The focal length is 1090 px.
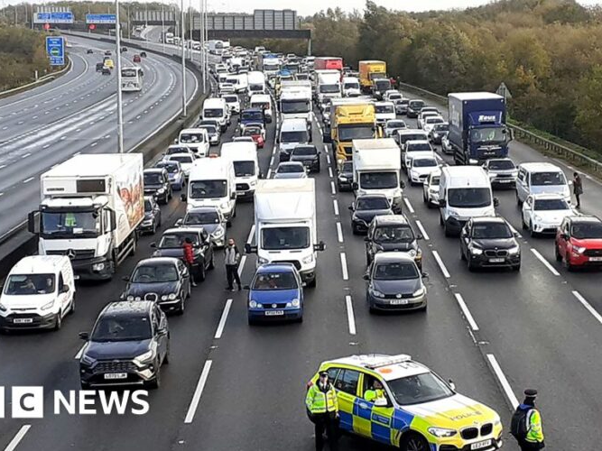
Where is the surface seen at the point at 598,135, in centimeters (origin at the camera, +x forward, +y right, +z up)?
(6631, 1820, 549)

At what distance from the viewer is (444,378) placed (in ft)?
74.8

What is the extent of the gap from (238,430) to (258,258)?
13869 millimetres

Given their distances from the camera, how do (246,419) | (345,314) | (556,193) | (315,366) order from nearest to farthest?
(246,419) < (315,366) < (345,314) < (556,193)

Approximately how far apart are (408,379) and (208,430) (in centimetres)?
408

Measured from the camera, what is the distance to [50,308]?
28.4m

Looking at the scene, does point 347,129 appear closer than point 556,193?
No

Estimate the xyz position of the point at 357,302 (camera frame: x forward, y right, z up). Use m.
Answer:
(30.89, 1.61, -2.19)

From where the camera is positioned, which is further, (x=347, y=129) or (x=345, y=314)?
(x=347, y=129)

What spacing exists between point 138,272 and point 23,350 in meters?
4.56

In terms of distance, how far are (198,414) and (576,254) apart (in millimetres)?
16683

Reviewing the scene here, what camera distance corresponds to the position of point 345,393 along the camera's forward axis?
18.5 m

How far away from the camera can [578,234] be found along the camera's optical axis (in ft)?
112

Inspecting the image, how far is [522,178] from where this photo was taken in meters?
46.5

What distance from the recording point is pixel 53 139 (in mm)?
78077

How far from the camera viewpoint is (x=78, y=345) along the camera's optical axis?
27.2 m

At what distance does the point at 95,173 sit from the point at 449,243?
1314 cm

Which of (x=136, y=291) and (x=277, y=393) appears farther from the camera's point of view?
(x=136, y=291)

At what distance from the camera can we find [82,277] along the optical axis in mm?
33946

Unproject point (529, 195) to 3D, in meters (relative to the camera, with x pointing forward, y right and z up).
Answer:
(44.40, 9.34, 1.24)

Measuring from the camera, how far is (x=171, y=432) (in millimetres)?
19927

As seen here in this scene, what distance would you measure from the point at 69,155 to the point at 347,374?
51382 millimetres

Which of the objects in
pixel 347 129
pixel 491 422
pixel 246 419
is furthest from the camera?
pixel 347 129
